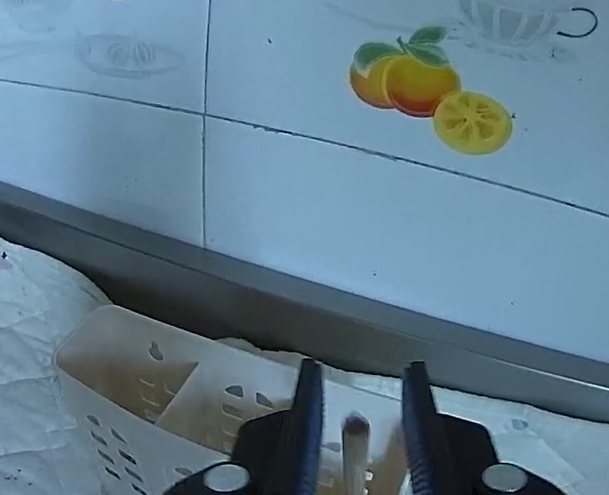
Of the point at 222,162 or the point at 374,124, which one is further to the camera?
the point at 222,162

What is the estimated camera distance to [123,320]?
0.999 feet

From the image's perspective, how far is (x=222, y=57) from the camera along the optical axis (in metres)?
0.332

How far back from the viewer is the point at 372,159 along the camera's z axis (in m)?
0.330

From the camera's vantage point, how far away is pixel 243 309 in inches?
15.70

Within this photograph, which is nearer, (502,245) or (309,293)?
(502,245)

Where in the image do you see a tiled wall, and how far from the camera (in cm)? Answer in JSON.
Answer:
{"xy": [446, 173], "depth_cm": 31.5}

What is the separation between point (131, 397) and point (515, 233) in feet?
0.831

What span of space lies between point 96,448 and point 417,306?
23.4 cm

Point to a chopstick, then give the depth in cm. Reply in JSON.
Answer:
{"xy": [356, 462], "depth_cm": 26.7}

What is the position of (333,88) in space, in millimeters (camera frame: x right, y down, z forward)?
(16, -95, 316)

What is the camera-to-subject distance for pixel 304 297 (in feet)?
1.252

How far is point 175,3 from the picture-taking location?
1.063 ft

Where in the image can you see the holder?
(148, 418)

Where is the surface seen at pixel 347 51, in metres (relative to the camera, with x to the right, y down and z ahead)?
(0.024, -0.115, 0.301)

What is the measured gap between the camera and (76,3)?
1.152 ft

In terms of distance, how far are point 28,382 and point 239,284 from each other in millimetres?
217

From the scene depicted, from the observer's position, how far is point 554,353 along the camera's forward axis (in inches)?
13.52

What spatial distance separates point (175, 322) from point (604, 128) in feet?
1.129

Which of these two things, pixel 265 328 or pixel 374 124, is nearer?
pixel 374 124
